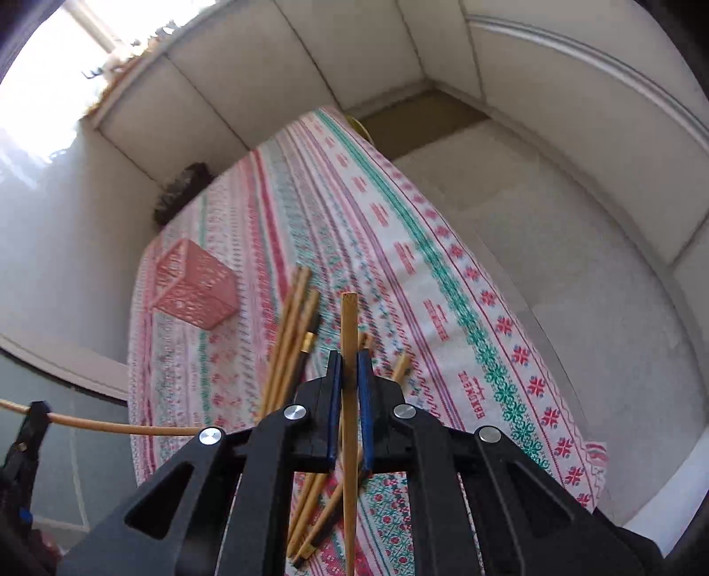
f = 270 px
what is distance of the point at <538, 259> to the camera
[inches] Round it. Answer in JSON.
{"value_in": 19}
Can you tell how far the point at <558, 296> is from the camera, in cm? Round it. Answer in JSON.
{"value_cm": 44}
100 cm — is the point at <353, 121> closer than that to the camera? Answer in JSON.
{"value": true}
